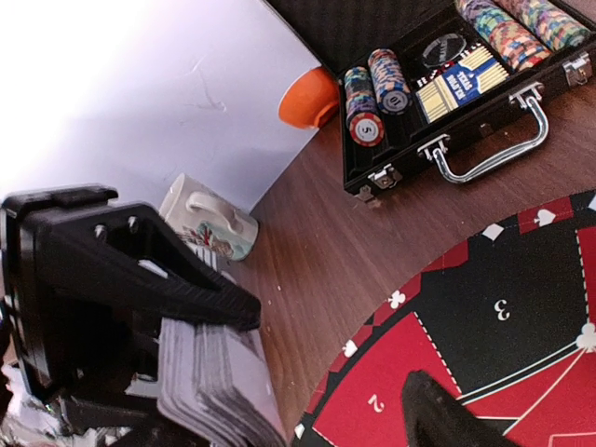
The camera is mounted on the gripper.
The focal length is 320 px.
* **camera depth of point [67, 42]:** 35.6 centimetres
* **3D distance between point [358, 191] and point [559, 291]:** 20.8 centimetres
* **point [526, 234] camera distance:** 18.2 centimetres
* **point [284, 223] camera distance:** 43.6 centimetres
* **far object point [559, 291] vs point [358, 191]:** point [358, 191]
* **point [475, 93] depth estimate:** 23.6 centimetres
* **camera depth of point [496, 296]:** 18.2 centimetres
